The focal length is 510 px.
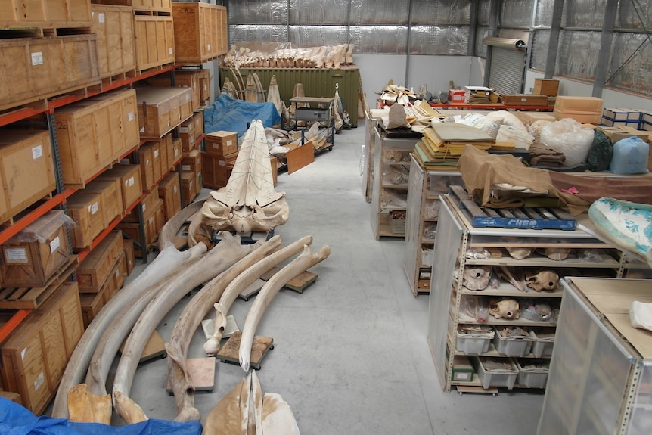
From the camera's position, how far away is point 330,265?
7703mm

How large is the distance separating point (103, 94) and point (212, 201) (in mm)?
2258

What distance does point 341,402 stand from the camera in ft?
16.0

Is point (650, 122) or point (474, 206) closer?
point (474, 206)

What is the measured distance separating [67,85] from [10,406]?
287 cm

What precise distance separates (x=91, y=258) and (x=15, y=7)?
3.01 meters

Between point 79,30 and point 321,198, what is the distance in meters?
6.15

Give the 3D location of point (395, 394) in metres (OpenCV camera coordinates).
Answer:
(0.68, 1.73, 4.99)

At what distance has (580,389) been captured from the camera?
3273 millimetres

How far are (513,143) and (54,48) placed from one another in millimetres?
4772

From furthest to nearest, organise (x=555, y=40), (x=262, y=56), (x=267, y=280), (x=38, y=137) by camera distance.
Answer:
(x=262, y=56)
(x=555, y=40)
(x=267, y=280)
(x=38, y=137)

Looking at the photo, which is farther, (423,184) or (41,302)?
(423,184)

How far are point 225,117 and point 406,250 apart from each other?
838 centimetres

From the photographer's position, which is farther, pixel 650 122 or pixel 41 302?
pixel 650 122

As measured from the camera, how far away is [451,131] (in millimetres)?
5848

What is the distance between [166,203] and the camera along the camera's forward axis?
28.3ft

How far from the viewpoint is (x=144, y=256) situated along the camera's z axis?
757 cm

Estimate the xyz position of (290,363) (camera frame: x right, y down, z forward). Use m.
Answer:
(-0.38, 1.55, 5.41)

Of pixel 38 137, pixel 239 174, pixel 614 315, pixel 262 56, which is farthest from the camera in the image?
pixel 262 56

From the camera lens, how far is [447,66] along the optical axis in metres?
20.0

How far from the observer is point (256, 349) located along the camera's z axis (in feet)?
17.8

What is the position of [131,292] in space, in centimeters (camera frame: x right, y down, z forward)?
(-227, 87, 593)

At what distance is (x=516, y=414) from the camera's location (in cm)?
473
